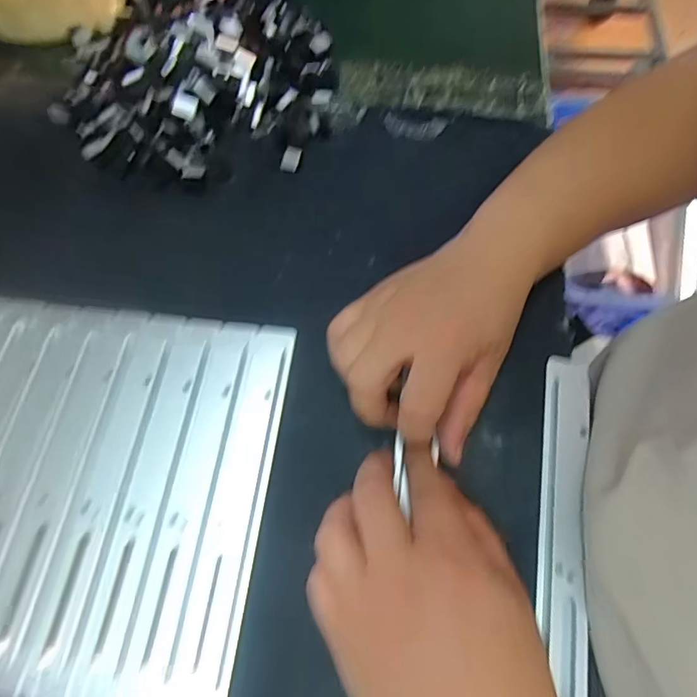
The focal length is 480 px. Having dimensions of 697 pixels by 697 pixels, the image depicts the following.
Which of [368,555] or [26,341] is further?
[26,341]

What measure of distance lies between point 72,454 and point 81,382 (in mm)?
45

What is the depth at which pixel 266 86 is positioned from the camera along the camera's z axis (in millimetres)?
399

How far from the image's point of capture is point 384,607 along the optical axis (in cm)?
22.2

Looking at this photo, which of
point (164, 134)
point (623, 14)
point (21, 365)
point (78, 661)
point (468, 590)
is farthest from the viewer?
point (623, 14)

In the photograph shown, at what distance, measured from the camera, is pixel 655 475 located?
238 mm

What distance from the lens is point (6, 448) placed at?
0.986 ft

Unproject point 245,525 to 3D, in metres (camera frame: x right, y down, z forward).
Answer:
(-0.057, 0.098, 0.279)

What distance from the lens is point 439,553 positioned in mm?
223

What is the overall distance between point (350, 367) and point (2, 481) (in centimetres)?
21.5

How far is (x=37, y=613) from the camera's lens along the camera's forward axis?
0.899 feet

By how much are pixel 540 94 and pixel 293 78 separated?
22.1 centimetres

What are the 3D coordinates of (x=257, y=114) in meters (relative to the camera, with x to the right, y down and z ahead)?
(-0.074, -0.193, 0.389)

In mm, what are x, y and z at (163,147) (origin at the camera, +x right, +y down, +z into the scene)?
(-145, -160, 379)

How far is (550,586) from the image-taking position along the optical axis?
0.861ft

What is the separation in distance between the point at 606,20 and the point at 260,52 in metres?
1.53

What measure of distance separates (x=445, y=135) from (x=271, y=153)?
14.9 centimetres

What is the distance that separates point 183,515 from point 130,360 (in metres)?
0.11

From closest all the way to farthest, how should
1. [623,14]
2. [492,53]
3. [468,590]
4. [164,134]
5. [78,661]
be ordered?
[468,590] → [78,661] → [164,134] → [492,53] → [623,14]

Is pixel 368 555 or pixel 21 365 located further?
pixel 21 365

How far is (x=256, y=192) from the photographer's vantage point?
39.0cm

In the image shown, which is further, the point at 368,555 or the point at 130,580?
the point at 130,580

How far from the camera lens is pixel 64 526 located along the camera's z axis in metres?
0.28
